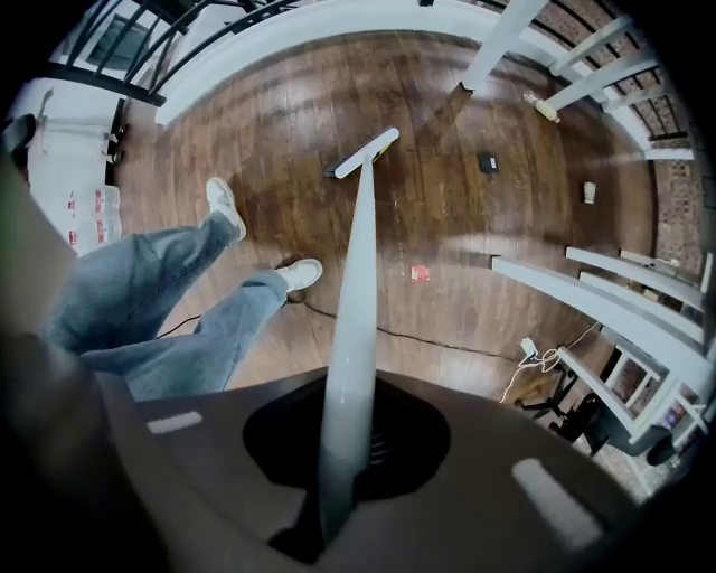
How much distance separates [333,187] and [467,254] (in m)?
0.547

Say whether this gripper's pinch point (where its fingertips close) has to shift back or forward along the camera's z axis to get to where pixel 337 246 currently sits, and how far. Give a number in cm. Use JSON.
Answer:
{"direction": "forward", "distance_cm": 50.0}

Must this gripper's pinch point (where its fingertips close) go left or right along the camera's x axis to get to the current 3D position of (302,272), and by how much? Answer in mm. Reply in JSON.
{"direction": "left", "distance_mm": 179}

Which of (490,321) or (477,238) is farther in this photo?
(490,321)

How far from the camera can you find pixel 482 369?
2.353 feet

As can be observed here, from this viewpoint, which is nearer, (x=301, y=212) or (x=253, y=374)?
(x=301, y=212)

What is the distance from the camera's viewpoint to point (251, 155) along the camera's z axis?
52.1 centimetres

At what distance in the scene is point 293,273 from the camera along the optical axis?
587 millimetres

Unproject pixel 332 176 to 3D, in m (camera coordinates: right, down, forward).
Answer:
(-0.073, -0.362, 0.518)

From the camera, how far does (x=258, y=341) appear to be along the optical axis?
0.791m

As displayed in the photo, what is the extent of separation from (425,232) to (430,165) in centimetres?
23.9

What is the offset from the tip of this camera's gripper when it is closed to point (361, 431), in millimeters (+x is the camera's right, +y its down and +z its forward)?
(11, 18, -41)

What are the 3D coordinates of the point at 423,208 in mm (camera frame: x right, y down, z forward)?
(240, -256, 536)

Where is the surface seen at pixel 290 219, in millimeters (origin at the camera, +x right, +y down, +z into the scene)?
(-241, -235, 591)

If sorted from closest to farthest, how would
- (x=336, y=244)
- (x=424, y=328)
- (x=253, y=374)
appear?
1. (x=336, y=244)
2. (x=424, y=328)
3. (x=253, y=374)

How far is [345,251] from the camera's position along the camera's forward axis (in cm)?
60.9

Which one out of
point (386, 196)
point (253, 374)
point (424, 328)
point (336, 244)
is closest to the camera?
point (386, 196)

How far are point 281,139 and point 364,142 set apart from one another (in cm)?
31.7

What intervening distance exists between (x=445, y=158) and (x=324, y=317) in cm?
76.9

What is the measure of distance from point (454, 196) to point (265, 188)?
27.66 inches

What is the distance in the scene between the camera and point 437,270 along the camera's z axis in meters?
0.595

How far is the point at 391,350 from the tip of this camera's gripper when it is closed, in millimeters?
688

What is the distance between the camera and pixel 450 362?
2.348 feet

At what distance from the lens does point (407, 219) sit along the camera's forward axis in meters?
0.554

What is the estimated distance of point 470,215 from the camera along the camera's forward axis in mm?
521

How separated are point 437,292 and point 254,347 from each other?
94.5cm
